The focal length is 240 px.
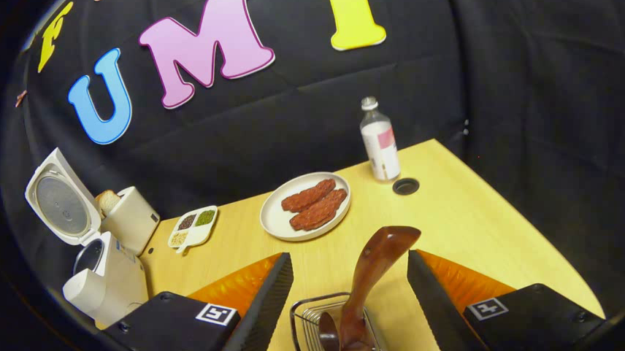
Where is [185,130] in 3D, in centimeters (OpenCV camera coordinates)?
(-37.9, -13.5, 60.2)

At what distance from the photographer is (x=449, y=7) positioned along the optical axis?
0.450 m

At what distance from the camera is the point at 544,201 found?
1.553ft

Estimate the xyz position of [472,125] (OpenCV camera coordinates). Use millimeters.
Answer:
(549, -189, 655)

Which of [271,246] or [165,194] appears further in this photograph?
[165,194]

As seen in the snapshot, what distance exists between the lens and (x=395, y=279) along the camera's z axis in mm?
278

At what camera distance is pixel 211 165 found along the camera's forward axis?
2.191ft

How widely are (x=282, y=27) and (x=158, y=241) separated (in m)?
0.767

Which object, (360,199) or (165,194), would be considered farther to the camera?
(165,194)

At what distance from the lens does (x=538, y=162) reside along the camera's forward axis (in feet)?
1.511

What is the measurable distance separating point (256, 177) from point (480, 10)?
910 millimetres

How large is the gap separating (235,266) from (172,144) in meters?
0.455

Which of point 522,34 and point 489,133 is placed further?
point 489,133

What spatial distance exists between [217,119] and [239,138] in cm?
9.0

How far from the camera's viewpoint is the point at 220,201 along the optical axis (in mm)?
741

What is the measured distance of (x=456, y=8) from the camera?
0.431 meters

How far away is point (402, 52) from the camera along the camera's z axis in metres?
0.539
